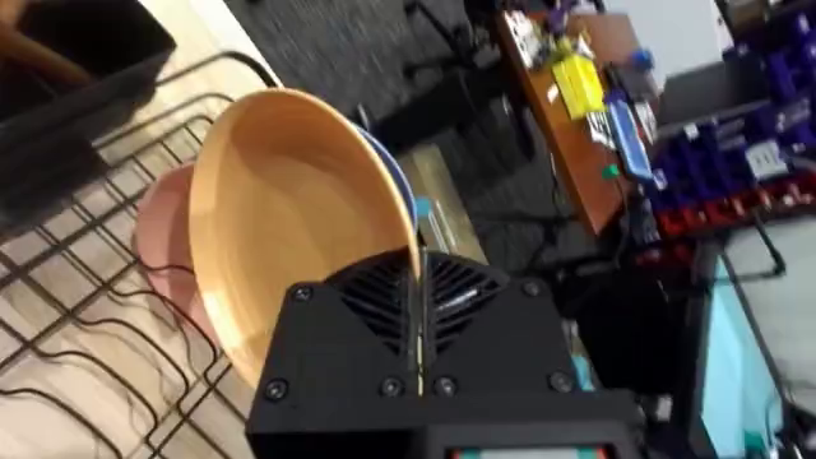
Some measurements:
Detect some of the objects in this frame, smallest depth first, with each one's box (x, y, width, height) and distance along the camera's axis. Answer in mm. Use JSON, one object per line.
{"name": "wooden utensil", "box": [0, 0, 93, 85], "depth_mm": 225}
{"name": "black utensil holder", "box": [0, 0, 175, 233], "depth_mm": 255}
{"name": "black wire dish rack", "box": [0, 92, 252, 366], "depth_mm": 325}
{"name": "pink bowl", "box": [134, 164, 83, 179], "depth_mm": 339}
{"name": "computer monitor", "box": [677, 245, 106, 213], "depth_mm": 1310}
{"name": "yellow package", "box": [552, 54, 54, 66], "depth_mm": 1327}
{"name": "wooden desk", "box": [499, 14, 140, 221], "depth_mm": 1349}

